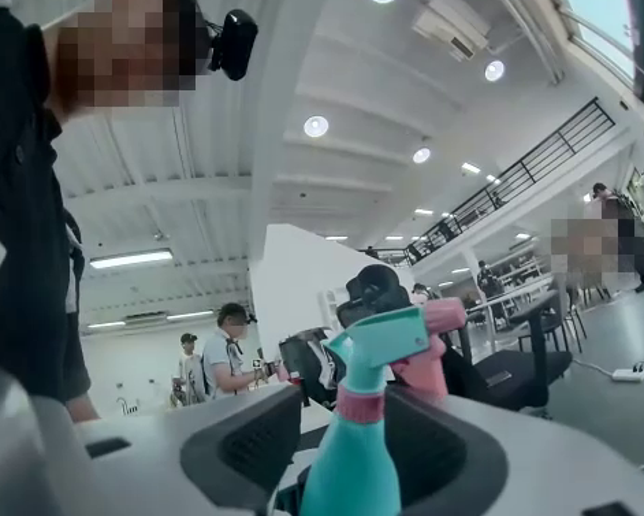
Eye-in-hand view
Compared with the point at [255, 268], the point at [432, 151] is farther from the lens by 2.4 m.
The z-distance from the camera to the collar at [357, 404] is 0.1 m.
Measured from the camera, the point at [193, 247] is 3.0 m away.
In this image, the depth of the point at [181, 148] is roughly 1.6 m.
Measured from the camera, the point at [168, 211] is 2.2 m away.
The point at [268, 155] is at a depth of 1.7 m.
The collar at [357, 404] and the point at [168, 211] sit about 2.9 m from each other.
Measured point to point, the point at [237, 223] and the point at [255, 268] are 0.9 m apart.
